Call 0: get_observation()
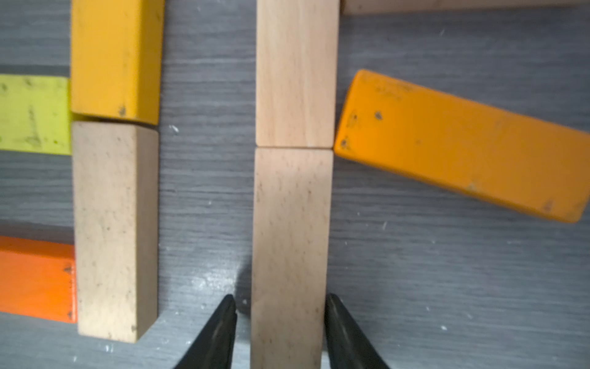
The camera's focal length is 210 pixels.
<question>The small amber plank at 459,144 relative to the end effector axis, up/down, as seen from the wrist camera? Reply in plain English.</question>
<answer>6.8 centimeters up relative to the gripper axis.</answer>
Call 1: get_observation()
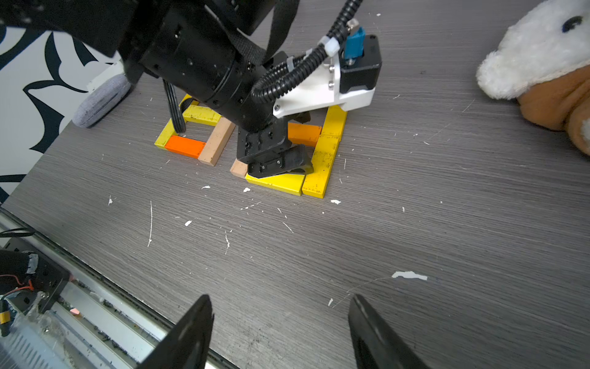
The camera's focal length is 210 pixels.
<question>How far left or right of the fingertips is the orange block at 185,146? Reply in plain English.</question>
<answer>Estimate: 18.5 centimeters to the left.</answer>
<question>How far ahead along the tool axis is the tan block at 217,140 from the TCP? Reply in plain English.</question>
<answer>28.7 centimeters.</answer>
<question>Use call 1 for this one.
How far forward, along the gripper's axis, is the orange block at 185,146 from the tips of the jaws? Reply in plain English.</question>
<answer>29.8 centimeters from the fingertips.</answer>
